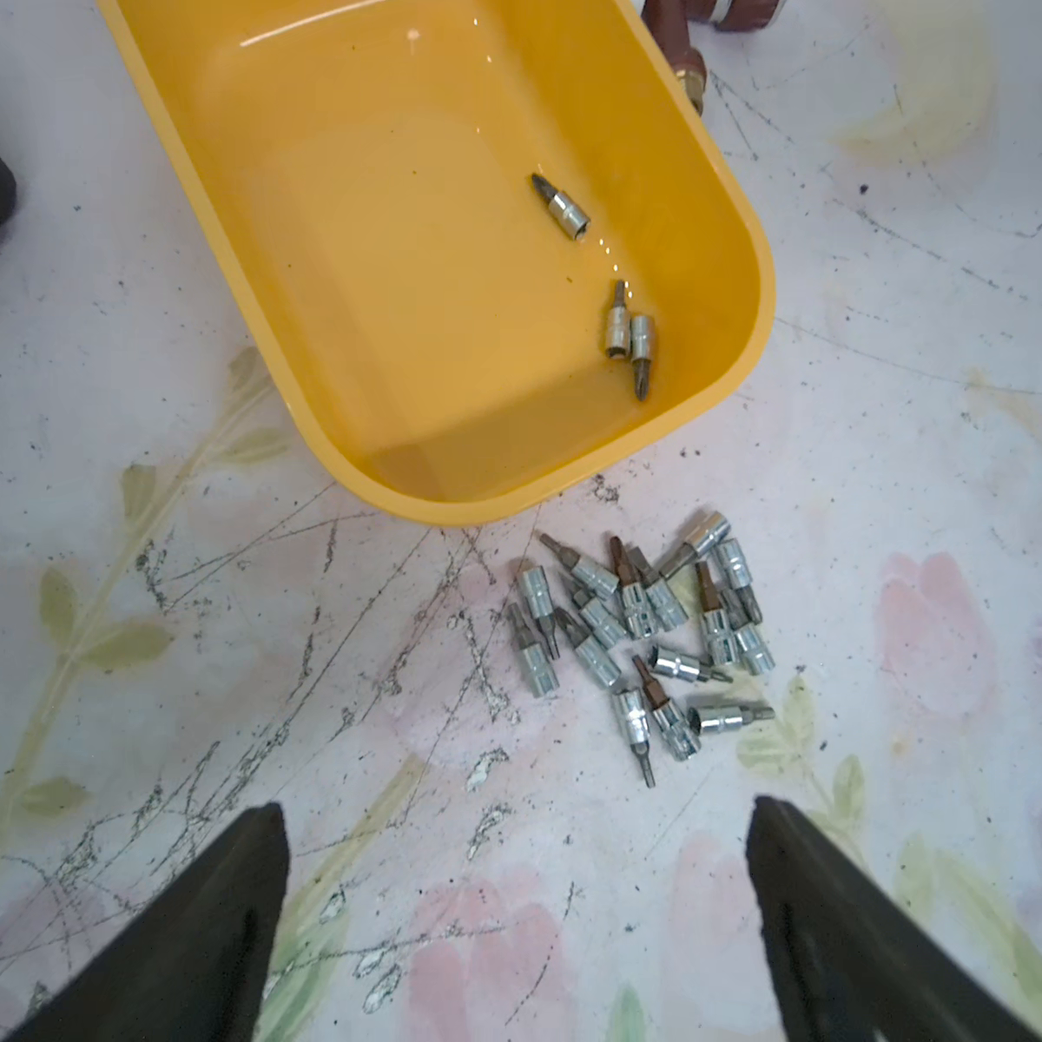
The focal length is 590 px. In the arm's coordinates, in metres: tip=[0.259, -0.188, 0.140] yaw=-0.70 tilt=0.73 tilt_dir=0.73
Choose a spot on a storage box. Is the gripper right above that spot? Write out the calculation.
Storage box: pixel (762, 270)
Where the gripper would land: (475, 746)
Error right in the picture ≈ 0.089 m
Error up in the picture ≈ 0.144 m
Picture right, in the arm's axes = (cos(yaw), sin(yaw)) = (cos(-0.70), sin(-0.70)) = (0.765, -0.644)
Picture up, in the arm's axes = (-sin(yaw), cos(yaw)) = (0.644, 0.765)
Move = error right · picture right + error up · picture up = 0.089 · (0.765, -0.644) + 0.144 · (0.644, 0.765) = (0.161, 0.053) m
Goal = tip + move = (0.259, -0.188) + (0.161, 0.053) = (0.420, -0.135) m
Length of the move = √(0.161² + 0.053²) = 0.169 m
Lined up (within 0.02 m)? 0.169 ≥ 0.02, so no
